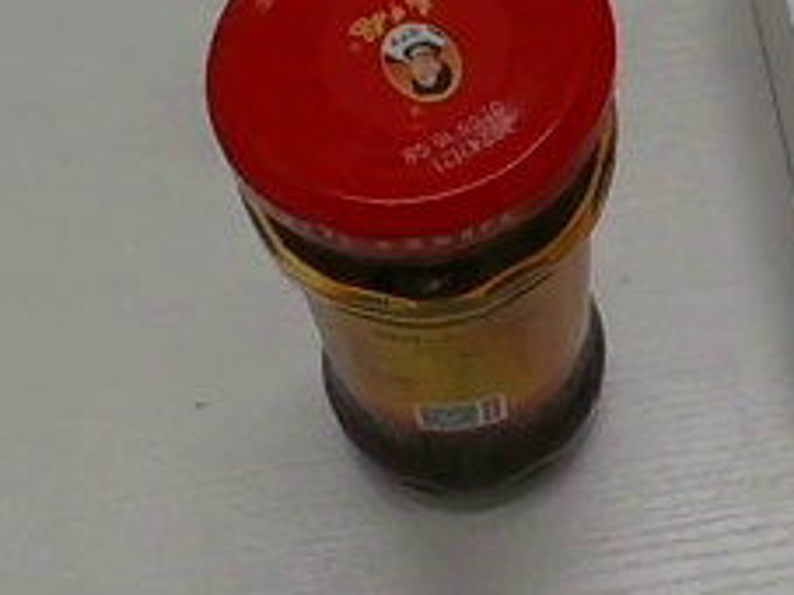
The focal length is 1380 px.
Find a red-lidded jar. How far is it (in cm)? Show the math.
Pixel: (410, 82)
Opposite edges: (243, 185), (606, 185)
Span in pixels = 606 − 243 = 363 px
Physical span ≈ 6.0 cm
Distance from the camera = focal length × physical span / span in pixels = 1380 × 6.0 / 363 = 22.8 cm
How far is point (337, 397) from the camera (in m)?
0.32
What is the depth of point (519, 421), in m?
0.29
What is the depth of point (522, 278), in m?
0.23
